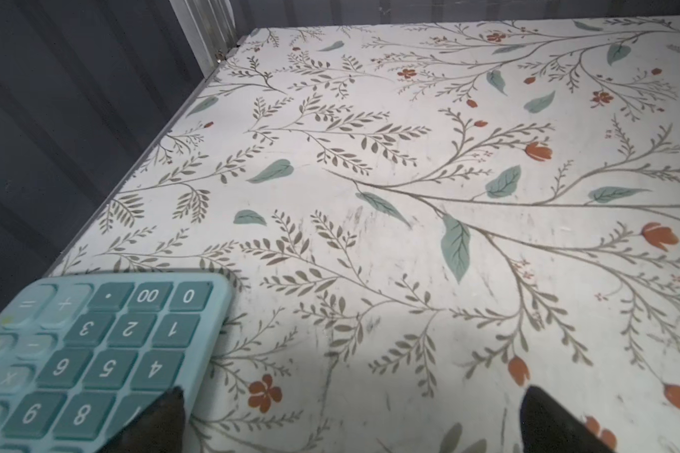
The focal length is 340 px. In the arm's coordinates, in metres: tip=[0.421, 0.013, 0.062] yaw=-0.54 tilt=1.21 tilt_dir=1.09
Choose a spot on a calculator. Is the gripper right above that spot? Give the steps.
Calculator: at (95, 341)
Spot straight below the gripper: (365, 448)
Error right in the picture ≈ -0.118 m
Error up in the picture ≈ 0.038 m
Picture right, in the arm's axes = (cos(yaw), sin(yaw)) = (cos(-0.54), sin(-0.54)) = (0.858, -0.514)
Picture up, in the arm's axes = (-sin(yaw), cos(yaw)) = (0.514, 0.858)
Move = error right × picture right + error up × picture up = -0.118 × (0.858, -0.514) + 0.038 × (0.514, 0.858) = (-0.082, 0.093) m
Target = tip + move = (0.421, 0.013) + (-0.082, 0.093) = (0.339, 0.106) m
Distance to move = √((-0.082)² + 0.093²) = 0.124 m
Lined up (within 0.02 m)? 0.124 ≥ 0.02, so no
